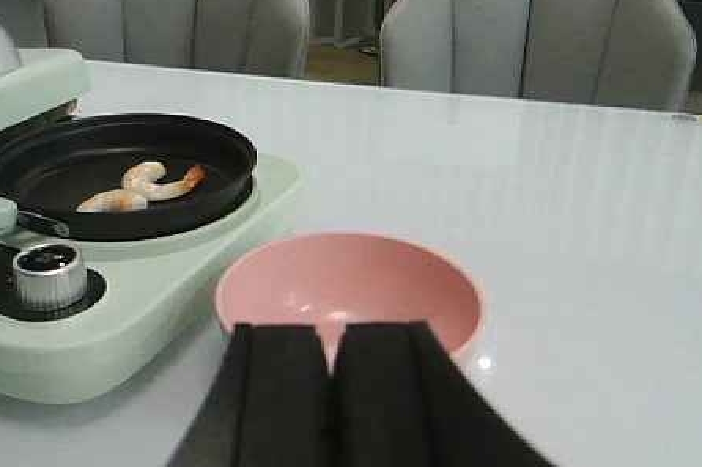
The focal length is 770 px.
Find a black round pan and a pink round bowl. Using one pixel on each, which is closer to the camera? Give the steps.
Black round pan: pixel (118, 172), depth: about 51.9 cm
Pink round bowl: pixel (353, 293), depth: about 41.9 cm
Depths: 41.9 < 51.9
Closer to the camera: pink round bowl
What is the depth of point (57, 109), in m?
0.571
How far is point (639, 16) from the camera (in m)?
1.162
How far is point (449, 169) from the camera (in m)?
0.687
